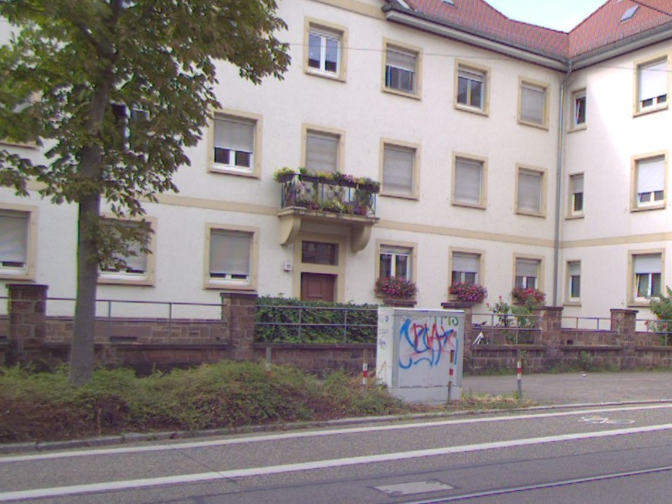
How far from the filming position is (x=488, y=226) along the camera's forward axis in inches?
997

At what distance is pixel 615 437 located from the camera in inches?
345

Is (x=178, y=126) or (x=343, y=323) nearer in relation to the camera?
(x=178, y=126)

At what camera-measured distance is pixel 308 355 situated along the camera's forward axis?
1535 cm

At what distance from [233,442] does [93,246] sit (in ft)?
9.89

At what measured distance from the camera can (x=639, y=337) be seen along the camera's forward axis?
23090 millimetres

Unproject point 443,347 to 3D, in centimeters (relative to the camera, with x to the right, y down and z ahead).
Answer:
(178, 150, 1230)

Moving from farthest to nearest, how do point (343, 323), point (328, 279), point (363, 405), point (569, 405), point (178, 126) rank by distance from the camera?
point (328, 279) > point (343, 323) > point (569, 405) > point (363, 405) > point (178, 126)

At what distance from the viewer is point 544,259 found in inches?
1042

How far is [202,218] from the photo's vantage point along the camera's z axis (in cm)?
2076

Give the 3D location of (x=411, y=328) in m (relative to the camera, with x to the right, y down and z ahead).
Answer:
(1.23, 1.18, 12.08)

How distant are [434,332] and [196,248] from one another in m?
9.98

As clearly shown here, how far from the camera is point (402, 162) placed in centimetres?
2399

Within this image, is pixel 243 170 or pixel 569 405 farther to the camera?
pixel 243 170

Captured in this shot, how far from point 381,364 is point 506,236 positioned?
14.8m

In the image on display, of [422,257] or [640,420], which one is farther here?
[422,257]

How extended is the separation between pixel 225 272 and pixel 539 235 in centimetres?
1151

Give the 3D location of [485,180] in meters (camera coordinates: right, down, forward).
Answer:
(5.08, -2.32, 25.34)

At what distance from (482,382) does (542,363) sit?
4053 mm

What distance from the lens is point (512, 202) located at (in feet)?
84.6

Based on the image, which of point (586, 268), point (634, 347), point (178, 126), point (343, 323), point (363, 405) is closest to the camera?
point (178, 126)

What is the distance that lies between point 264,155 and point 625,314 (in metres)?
10.8

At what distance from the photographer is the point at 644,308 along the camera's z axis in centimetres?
2302
